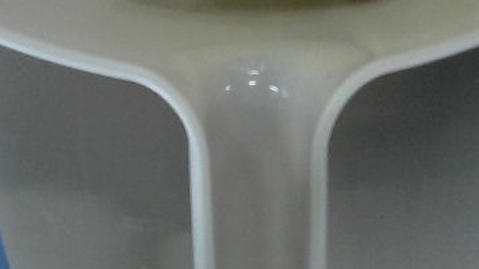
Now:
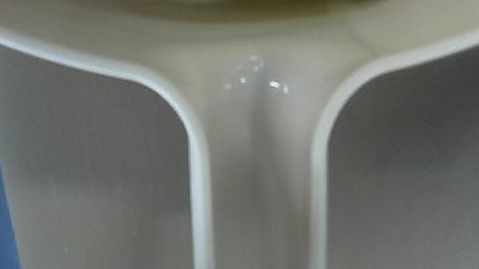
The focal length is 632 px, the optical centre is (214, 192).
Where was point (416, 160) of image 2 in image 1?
[450, 178]
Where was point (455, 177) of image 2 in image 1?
out of view
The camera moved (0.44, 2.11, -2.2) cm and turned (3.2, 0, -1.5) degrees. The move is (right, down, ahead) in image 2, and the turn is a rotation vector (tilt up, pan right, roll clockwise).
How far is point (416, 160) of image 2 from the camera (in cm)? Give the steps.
Match in image 1: (450, 178)
Lens distortion: small
Without the rotation = (450, 178) rotated by (-3.2, 0, 1.5) degrees = (450, 219)
Shift in y = 219 - 160 = 59 px
Pixels from centre = 219 - 192 = 27 px
Depth = (focal length * move down - pixels from centre * move ahead) / shift = (632 * 2.11 - 27 * (-2.2)) / 59 = (1333.52 - (-59.4)) / 59 = 1392.92 / 59 = 23.6 cm
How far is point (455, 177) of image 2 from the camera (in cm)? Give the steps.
Match in image 1: out of view, so can't triangulate
Depth by eye: about 23.4 cm
